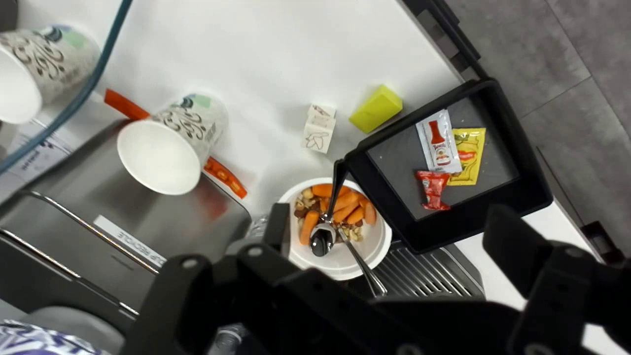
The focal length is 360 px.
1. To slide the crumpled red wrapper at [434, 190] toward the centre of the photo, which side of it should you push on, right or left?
Right
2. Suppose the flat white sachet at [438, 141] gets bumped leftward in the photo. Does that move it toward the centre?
Yes
